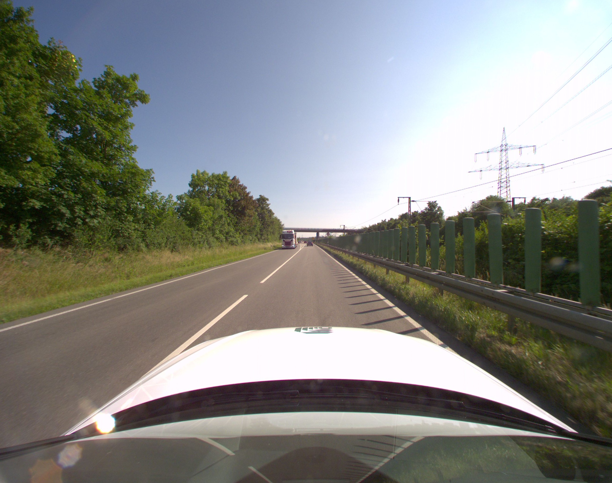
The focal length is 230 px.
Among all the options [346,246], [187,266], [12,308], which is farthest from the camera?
[346,246]

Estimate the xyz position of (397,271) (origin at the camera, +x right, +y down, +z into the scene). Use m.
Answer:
(2.86, 1.01, 7.50)

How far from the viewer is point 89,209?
1073cm

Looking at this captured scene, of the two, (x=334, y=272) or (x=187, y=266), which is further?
(x=187, y=266)

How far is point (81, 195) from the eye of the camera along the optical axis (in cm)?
1073

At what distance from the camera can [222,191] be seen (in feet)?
99.5

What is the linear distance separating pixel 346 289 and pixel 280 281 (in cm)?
274

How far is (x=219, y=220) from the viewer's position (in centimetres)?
2553

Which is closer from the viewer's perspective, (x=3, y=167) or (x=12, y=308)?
(x=12, y=308)

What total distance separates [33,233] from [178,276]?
16.9 feet

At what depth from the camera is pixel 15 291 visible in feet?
21.7

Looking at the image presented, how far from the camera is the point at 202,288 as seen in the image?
7733mm

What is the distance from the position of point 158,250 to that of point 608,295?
1888cm

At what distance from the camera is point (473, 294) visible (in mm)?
3982

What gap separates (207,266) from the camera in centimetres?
1416

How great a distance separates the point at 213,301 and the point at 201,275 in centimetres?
540

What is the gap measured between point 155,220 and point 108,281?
7835 millimetres

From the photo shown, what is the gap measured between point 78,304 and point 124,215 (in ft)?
29.4

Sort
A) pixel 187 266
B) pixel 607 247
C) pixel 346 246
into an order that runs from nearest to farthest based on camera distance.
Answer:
1. pixel 607 247
2. pixel 187 266
3. pixel 346 246

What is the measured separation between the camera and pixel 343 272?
10600 mm

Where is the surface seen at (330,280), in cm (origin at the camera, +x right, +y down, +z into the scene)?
(80, 153, 892)

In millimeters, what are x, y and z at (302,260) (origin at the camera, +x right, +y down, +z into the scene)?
(-568, 1562, 17569)

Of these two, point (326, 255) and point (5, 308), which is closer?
point (5, 308)
